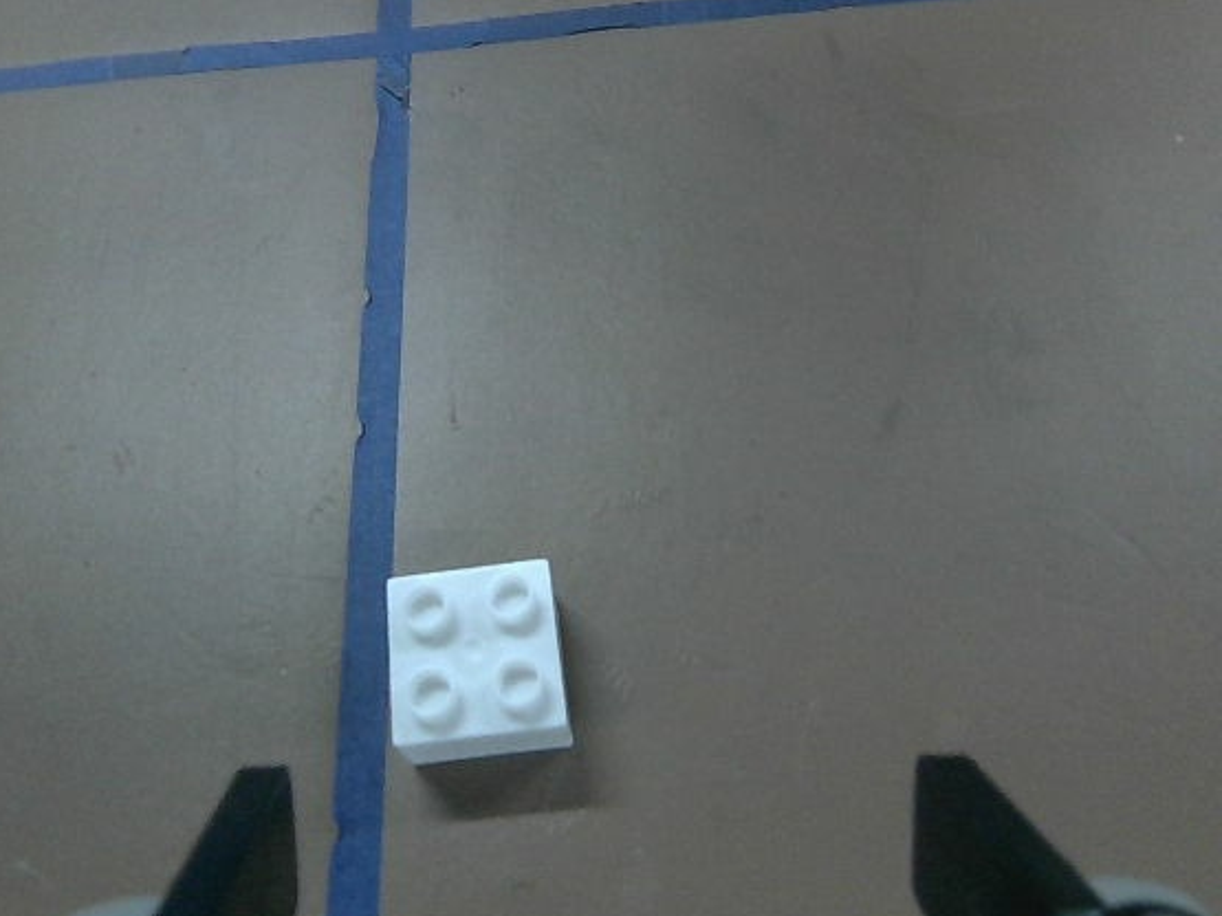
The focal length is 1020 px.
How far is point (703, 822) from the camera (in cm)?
19.0
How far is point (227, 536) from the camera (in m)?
0.23
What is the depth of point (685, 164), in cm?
26.2
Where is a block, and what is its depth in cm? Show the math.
Location: (476, 663)
Edge pixels: (461, 568), (484, 756)
Span in the image = sqrt((484 - 461)^2 + (756 - 568)^2) = 189 px
True span ≈ 3.5 cm
Distance from the camera = focal length * true span / span in the image = 1020 * 3.5 / 189 = 18.9 cm
